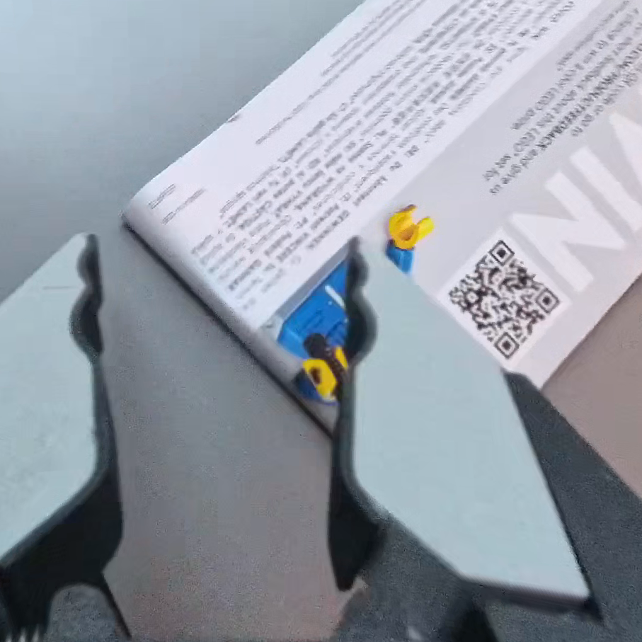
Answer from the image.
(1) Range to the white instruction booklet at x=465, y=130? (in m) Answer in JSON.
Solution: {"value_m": 0.200}
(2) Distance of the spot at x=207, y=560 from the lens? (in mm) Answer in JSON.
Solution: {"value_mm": 161}
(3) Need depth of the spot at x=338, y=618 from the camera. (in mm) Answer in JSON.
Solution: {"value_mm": 170}
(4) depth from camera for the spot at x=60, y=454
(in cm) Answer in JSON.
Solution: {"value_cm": 7.2}
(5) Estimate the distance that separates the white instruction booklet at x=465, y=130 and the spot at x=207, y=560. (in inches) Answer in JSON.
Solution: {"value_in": 6.3}
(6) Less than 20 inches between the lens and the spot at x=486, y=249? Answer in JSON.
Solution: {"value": true}
